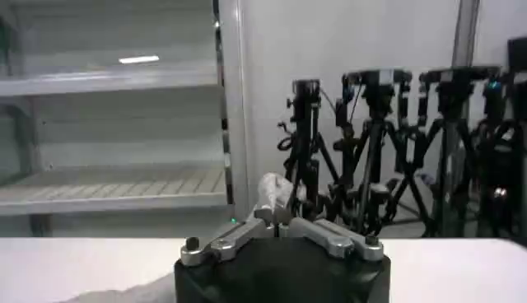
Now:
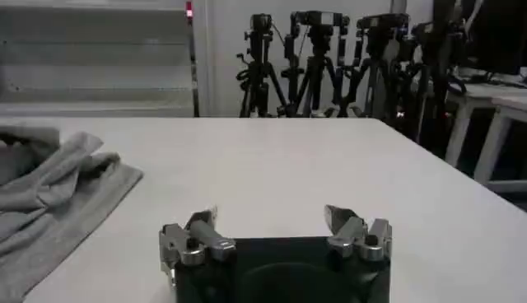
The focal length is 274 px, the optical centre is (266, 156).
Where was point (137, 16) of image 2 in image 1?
[169, 88]
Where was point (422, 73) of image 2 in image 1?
[517, 131]
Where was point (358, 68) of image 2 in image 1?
[425, 129]
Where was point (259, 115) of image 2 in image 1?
[308, 196]
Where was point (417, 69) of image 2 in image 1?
[508, 127]
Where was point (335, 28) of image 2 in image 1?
[396, 86]
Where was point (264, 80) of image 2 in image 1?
[313, 156]
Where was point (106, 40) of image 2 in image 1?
[138, 114]
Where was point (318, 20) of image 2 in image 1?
[375, 80]
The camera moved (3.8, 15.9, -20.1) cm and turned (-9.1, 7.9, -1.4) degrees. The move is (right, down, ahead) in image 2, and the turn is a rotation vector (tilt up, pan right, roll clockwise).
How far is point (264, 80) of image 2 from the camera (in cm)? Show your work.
Same point in image 1: (313, 156)
Lens distortion: small
Without the rotation = (313, 156) rotated by (9.1, -7.9, 1.4) degrees = (276, 113)
Shift in y = 113 - 80 = 33 px
Pixels from centre = 113 - 156 = -43 px
Depth = (focal length * move down - pixels from centre * move ahead) / shift = (274 * 15.9 - (-43) * (-20.1)) / 33 = (4356.6 - 864.3) / 33 = 3492.3 / 33 = 105.8 cm
